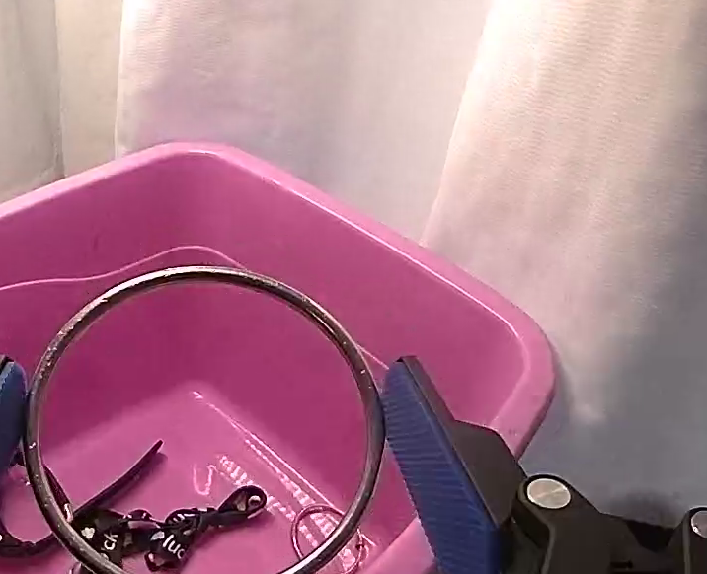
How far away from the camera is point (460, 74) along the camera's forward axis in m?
0.295

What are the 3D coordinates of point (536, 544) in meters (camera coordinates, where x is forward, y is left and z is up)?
(0.076, -0.027, -0.035)

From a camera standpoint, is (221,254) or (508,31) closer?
(508,31)

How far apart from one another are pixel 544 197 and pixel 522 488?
0.159 metres

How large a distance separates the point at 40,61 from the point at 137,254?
235mm

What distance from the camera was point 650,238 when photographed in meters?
0.193

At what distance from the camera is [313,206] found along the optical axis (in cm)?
30.5

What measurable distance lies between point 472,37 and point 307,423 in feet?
0.787

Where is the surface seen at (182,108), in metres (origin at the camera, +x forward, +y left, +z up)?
(0.315, 0.093, 0.098)

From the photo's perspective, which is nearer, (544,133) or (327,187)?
(544,133)

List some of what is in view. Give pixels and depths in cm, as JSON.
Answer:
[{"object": "pink tub", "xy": [516, 342], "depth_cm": 24.9}]

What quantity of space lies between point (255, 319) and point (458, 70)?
18.5 cm

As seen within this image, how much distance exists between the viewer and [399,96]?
1.057 ft

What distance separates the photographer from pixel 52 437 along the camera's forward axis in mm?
351

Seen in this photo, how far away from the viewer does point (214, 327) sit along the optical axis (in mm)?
386

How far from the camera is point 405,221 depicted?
354 mm

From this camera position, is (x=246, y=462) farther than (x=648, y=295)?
Yes

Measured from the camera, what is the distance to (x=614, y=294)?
0.212 m
